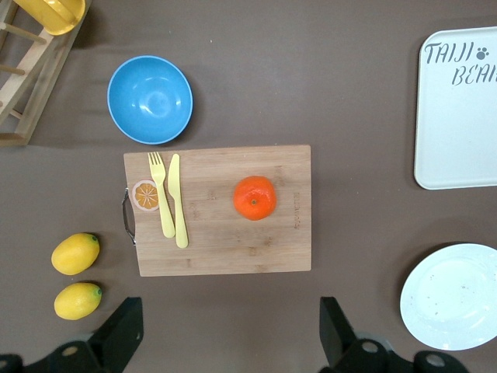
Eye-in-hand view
> Mirror this picture across its horizontal midline: is the plate at (456, 128) now right or left of centre?
A: right B: left
A
> Where should a robot be, left or right of the plate at (456, 128), to pull it away from the side edge of the picture it's nearest?
A: right B: left
B
